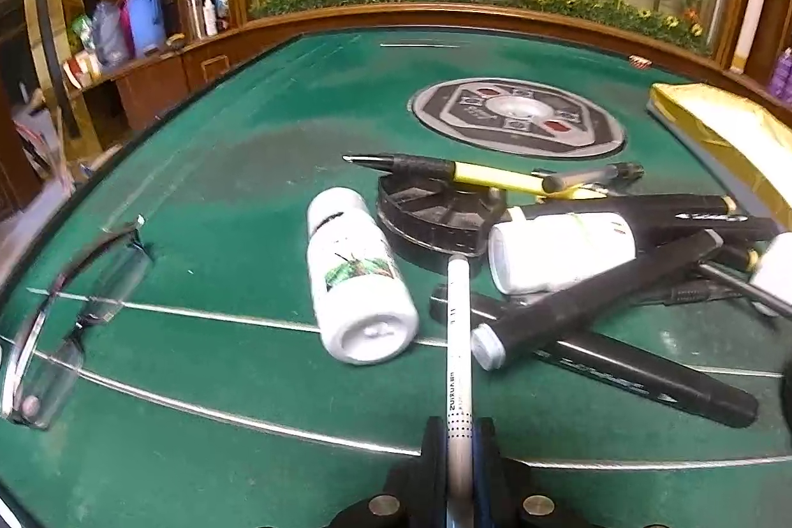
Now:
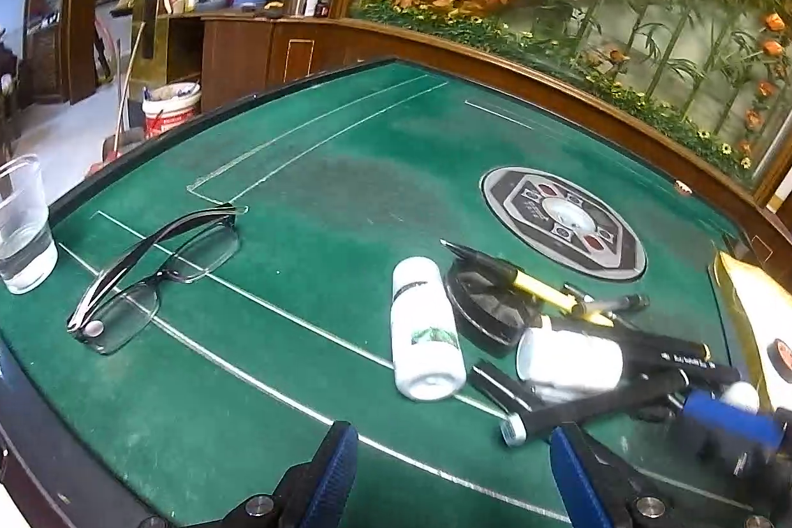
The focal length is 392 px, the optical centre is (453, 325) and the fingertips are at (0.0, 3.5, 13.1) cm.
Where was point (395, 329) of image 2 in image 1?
[314, 282]
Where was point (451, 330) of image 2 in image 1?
[380, 257]
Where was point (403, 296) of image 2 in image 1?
[316, 238]
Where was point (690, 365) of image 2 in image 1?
[716, 222]
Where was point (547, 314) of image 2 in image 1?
[516, 205]
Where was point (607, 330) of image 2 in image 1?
[599, 203]
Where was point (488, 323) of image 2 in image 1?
[438, 236]
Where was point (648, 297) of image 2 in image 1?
[639, 164]
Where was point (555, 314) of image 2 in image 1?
[527, 202]
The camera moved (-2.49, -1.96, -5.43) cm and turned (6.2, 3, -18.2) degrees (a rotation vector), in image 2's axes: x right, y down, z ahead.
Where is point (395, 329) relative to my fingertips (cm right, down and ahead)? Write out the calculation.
In image 1: (314, 282)
Lens distortion: small
Corrected for the turn = (314, 282) rotated by (-6.2, -3, 18.2) degrees = (307, 279)
Parallax in x = 307 - 395 = -88 px
Pixels from centre = 307 - 453 = -146 px
Depth = (focal length · move right - pixels from centre · move ahead) / parallax = (392 · (-2.49) - (-146) · (-5.43)) / (-88) = (-976.08 - 792.78) / (-88) = -1768.86 / (-88) = 20.1 cm
Right of the camera = (x - centre x) · depth / focal length = (395 - 453) · 20.1 / 392 = -3.0 cm
Down from the camera = (y - centre y) · depth / focal length = (329 - 325) · 20.1 / 392 = 0.2 cm
Offset = (right, down, depth) - fingertips = (-3.0, 0.2, 20.1) - (0.0, 3.5, 13.1) = (-3.0, -3.3, 7.0) cm
Between the fingers? no
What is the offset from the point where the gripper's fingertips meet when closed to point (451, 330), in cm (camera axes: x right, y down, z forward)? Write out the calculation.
In image 1: (380, 257)
Lens distortion: small
Corrected for the turn = (380, 257) rotated by (-6.2, -3, 18.2) degrees = (378, 277)
Parallax in x = 378 - 451 = -73 px
Pixels from centre = 378 - 453 = -75 px
Depth = (focal length · move right - pixels from centre · move ahead) / parallax = (392 · (-2.49) - (-75) · (-5.43)) / (-73) = (-976.08 - 407.25) / (-73) = -1383.33 / (-73) = 18.9 cm
Right of the camera = (x - centre x) · depth / focal length = (451 - 453) · 18.9 / 392 = -0.1 cm
Down from the camera = (y - centre y) · depth / focal length = (330 - 325) · 18.9 / 392 = 0.2 cm
Offset = (right, down, depth) - fingertips = (-0.1, 0.2, 18.9) - (0.0, 3.5, 13.1) = (-0.1, -3.3, 5.8) cm
Between the fingers? no
